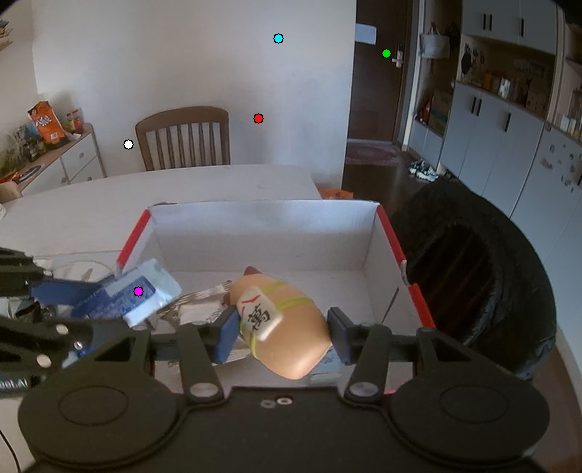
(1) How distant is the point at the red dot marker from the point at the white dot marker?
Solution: 66.6 cm
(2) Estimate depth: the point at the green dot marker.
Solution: 212.3 cm
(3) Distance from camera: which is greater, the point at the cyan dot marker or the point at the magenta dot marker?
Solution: the point at the cyan dot marker
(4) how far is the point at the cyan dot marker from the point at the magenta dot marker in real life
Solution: 117.7 cm
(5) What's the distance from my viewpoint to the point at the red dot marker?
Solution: 113.5 cm
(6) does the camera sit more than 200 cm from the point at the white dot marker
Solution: no
